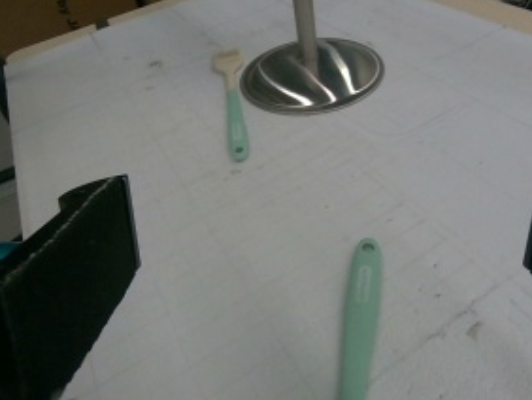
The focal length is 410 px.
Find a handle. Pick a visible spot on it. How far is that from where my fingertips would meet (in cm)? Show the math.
Where the fingertips would meet: at (319, 196), depth ≈ 11.2 cm
Handle: at (363, 300), depth ≈ 22.5 cm
Ahead = object depth - fingertip depth = 22.5 - 11.2 = 11.3 cm
Right of the fingertips ≈ 3.3 cm
Down from the fingertips ≈ 6.4 cm
Distance = sqrt(ahead^2 + right^2 + down^2) = sqrt(11.3^2 + 3.3^2 + 6.4^2) = 13.4 cm
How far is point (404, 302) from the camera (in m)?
0.228
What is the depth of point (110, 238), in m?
0.068
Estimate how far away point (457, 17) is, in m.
0.473
